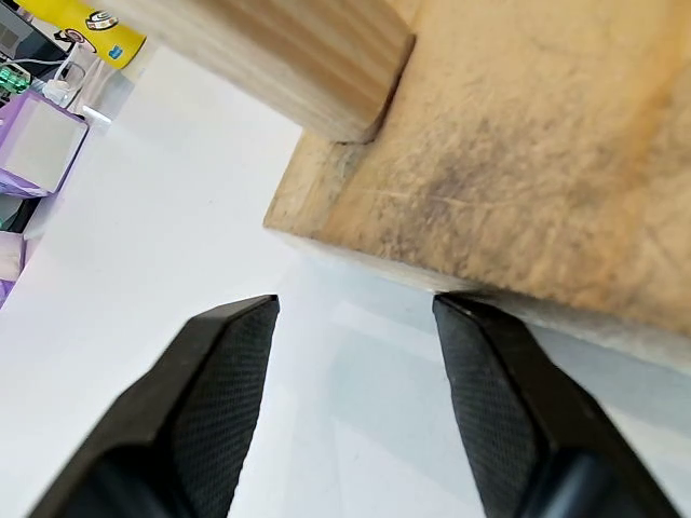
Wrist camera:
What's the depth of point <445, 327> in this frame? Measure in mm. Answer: Relative to the camera, point <445, 327> sits at a depth of 85mm.
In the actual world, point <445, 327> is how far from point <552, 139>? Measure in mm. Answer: The estimated distance from point <552, 139> to point <445, 327> is 48mm.
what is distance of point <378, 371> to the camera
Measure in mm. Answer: The estimated depth of point <378, 371> from the camera is 115mm.
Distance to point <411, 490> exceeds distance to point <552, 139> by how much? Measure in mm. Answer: Point <411, 490> is farther from the camera than point <552, 139> by 30mm.
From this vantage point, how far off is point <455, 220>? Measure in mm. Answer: The range from the camera to point <455, 220> is 74mm.
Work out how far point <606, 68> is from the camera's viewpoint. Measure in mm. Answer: Point <606, 68> has a depth from the camera of 63mm.
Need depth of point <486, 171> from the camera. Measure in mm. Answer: Seen from the camera, point <486, 171> lies at a depth of 72mm.
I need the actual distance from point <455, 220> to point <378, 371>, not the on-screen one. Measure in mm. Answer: The distance separating point <455, 220> and point <378, 371> is roughly 63mm.
